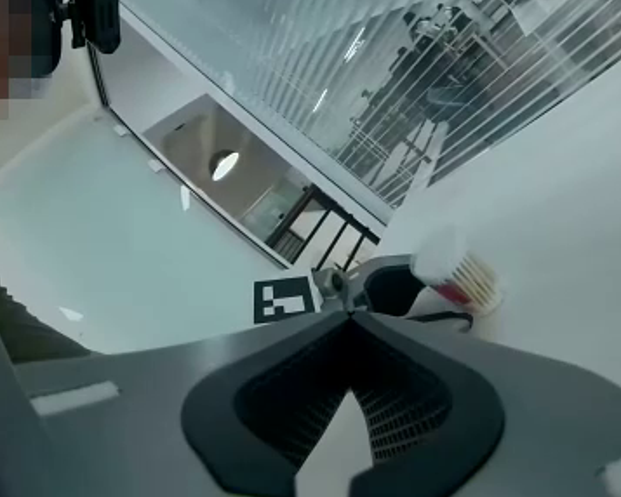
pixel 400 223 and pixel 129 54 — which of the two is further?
pixel 129 54

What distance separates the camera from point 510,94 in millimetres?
277

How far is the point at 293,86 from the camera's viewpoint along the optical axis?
496 mm

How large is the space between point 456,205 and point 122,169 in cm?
165.4

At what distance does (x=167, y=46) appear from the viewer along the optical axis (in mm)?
566

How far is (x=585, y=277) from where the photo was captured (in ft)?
0.472

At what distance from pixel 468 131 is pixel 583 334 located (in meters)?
0.370

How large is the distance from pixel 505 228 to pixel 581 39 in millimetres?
284

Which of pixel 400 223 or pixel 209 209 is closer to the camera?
pixel 400 223

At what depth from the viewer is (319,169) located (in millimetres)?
657

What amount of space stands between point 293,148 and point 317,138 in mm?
85

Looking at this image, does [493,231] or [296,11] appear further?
[296,11]

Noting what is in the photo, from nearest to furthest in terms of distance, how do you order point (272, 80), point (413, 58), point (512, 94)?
point (512, 94), point (413, 58), point (272, 80)

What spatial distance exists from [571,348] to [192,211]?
1568 mm

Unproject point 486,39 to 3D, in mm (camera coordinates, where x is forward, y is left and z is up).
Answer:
(236, -241, 284)

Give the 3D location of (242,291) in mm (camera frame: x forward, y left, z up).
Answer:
(1449, 364, -233)

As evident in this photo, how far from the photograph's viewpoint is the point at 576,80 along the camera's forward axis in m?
0.198

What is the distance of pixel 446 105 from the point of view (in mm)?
356

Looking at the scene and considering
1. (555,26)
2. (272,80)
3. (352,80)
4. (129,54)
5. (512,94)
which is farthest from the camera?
(129,54)

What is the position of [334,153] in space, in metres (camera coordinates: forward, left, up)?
(0.600, -0.055, 0.227)

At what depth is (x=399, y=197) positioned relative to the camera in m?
0.601

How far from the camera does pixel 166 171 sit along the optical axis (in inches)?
55.62

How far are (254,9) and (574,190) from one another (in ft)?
1.993
